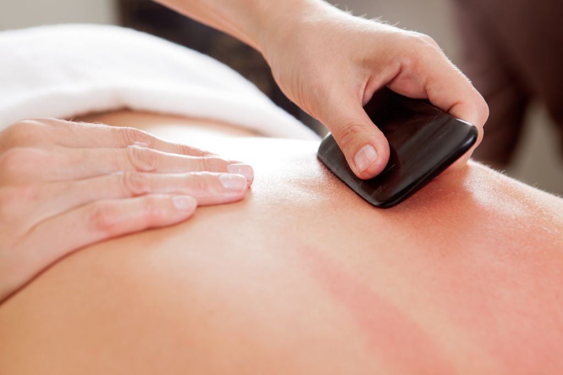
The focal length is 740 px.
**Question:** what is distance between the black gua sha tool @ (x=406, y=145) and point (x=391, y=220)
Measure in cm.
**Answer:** Roughly 3.2 cm.

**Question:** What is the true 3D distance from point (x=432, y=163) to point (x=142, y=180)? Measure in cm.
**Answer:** Roughly 11.1 cm.

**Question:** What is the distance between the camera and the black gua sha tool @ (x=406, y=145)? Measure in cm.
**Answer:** Roughly 29.7 cm.

